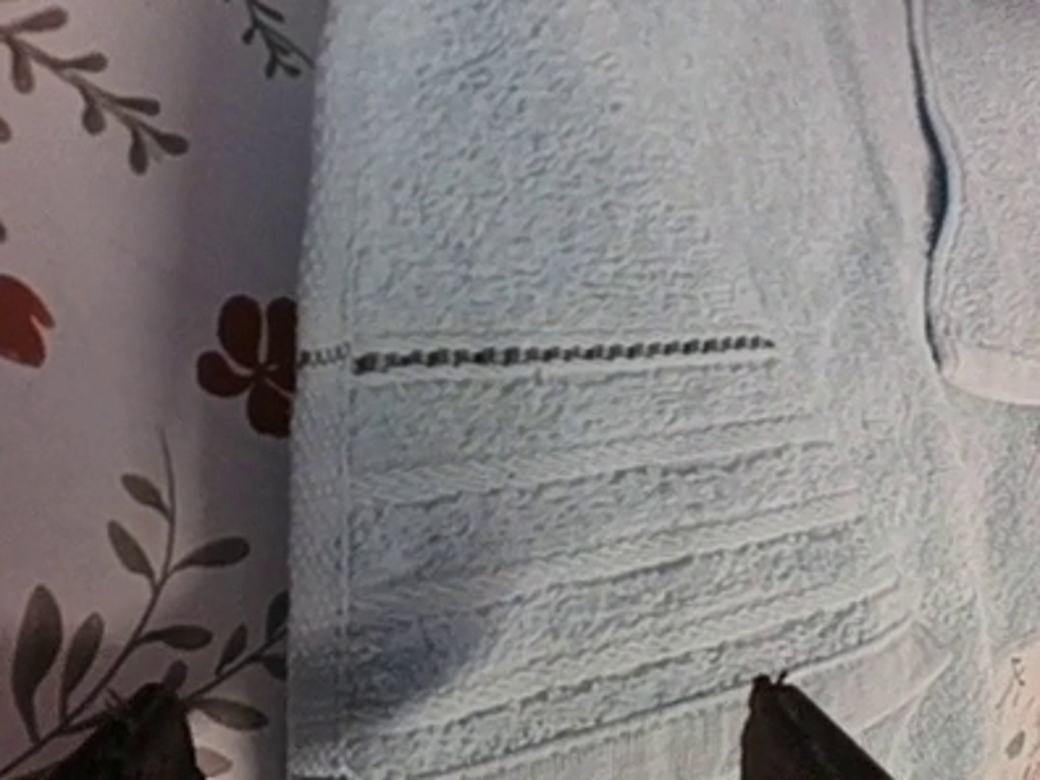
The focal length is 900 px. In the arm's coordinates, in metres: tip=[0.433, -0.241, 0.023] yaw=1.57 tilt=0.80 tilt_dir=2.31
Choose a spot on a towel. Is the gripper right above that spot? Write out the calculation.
Towel: pixel (639, 453)
Going straight down, the gripper lands at: (416, 705)
Error right in the image: about 0.035 m
Error up in the image: about 0.029 m
Image right, in the arm's axes = (cos(yaw), sin(yaw)) = (cos(1.57), sin(1.57)) = (0.001, 1.000)
Image up, in the arm's axes = (-sin(yaw), cos(yaw)) = (-1.000, 0.001)
Move = error right * image right + error up * image up = 0.035 * (0.001, 1.000) + 0.029 * (-1.000, 0.001) = (-0.029, 0.035) m
Target = tip + move = (0.433, -0.241) + (-0.029, 0.035) = (0.404, -0.206) m
Length of the move = sqrt((-0.029)^2 + 0.035^2) = 0.045 m
Lined up (within 0.02 m)? 0.045 >= 0.02, so no
